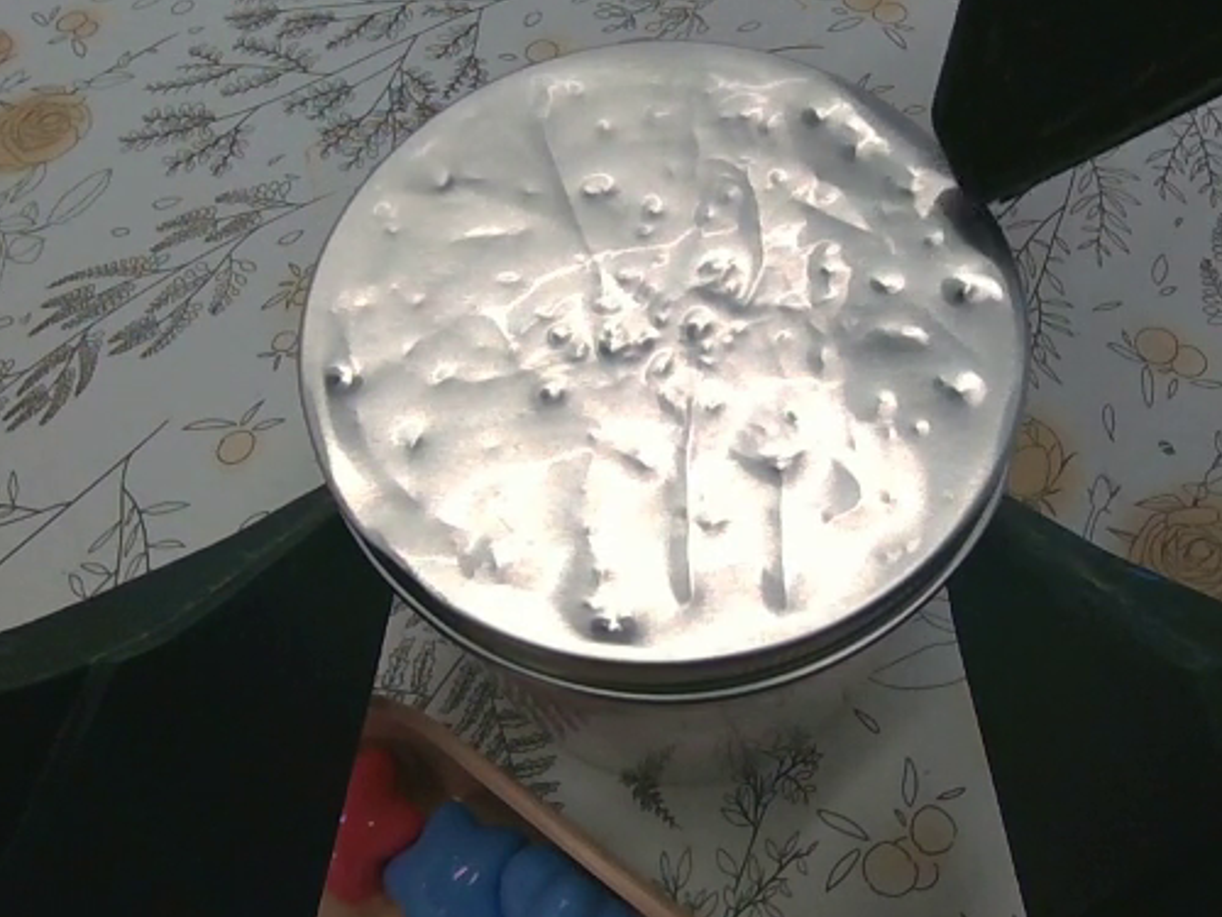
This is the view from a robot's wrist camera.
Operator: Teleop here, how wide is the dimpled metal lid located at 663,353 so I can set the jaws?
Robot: ~8.0cm
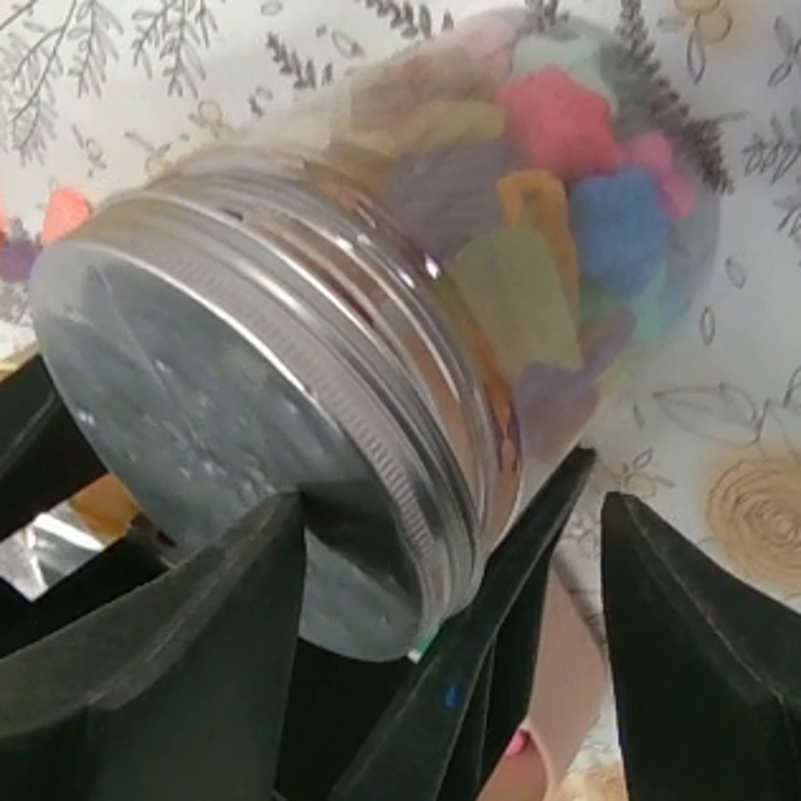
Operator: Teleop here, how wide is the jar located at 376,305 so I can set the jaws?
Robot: ~7.2cm
